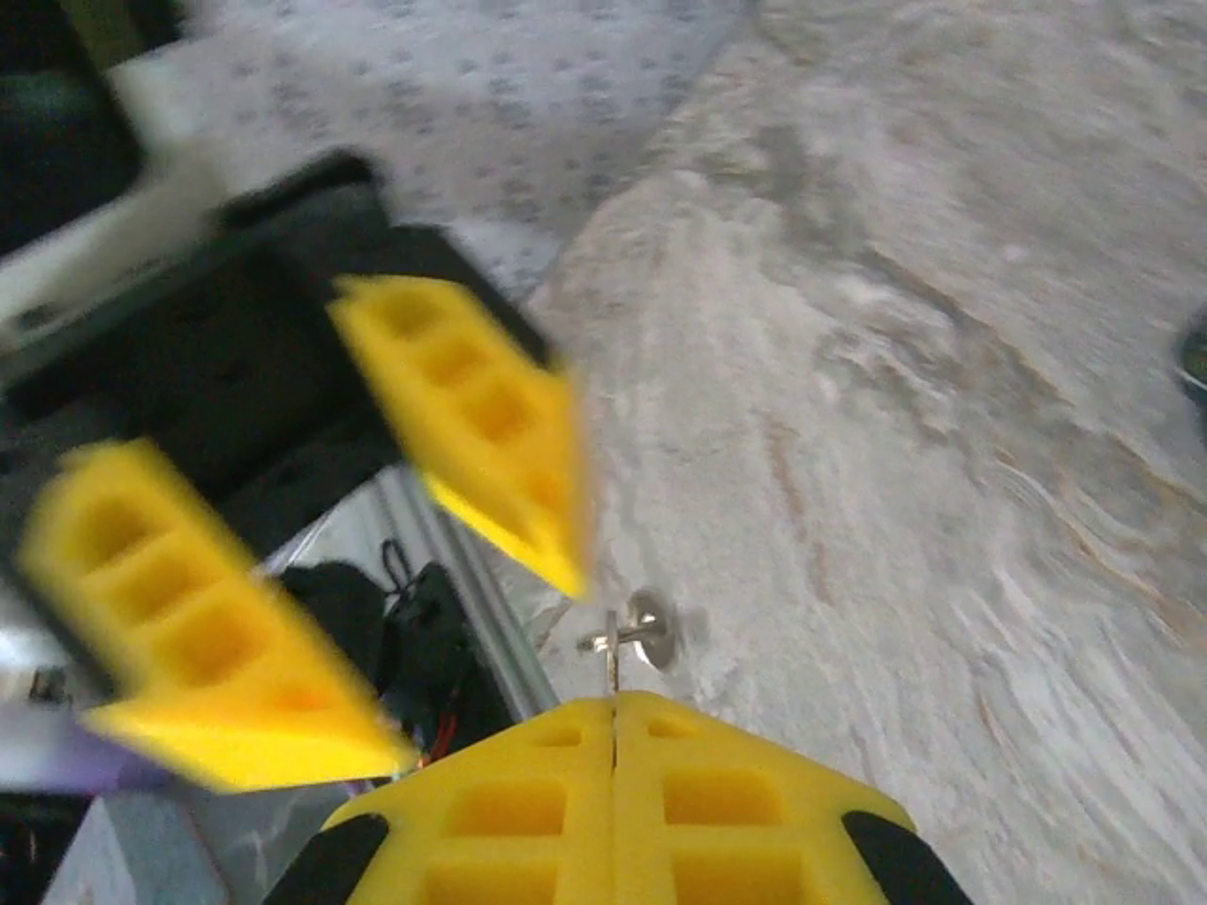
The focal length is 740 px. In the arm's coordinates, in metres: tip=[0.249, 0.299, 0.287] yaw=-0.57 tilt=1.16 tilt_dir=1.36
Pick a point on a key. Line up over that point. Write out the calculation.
Key: at (632, 636)
Where the gripper would land: (1079, 857)
Offset right in the image ≈ -0.198 m
Offset up in the image ≈ 0.132 m
Image right, in the arm's axes = (cos(yaw), sin(yaw)) = (cos(-0.57), sin(-0.57)) = (0.842, -0.540)
Image up, in the arm's axes = (-sin(yaw), cos(yaw)) = (0.540, 0.842)
Move = offset right × image right + offset up × image up = -0.198 × (0.842, -0.540) + 0.132 × (0.540, 0.842) = (-0.095, 0.218) m
Target = tip + move = (0.249, 0.299) + (-0.095, 0.218) = (0.154, 0.517) m
Length of the move = √((-0.095)² + 0.218²) = 0.238 m
Already lined up (within 0.02 m)? 0.238 ≥ 0.02, so no
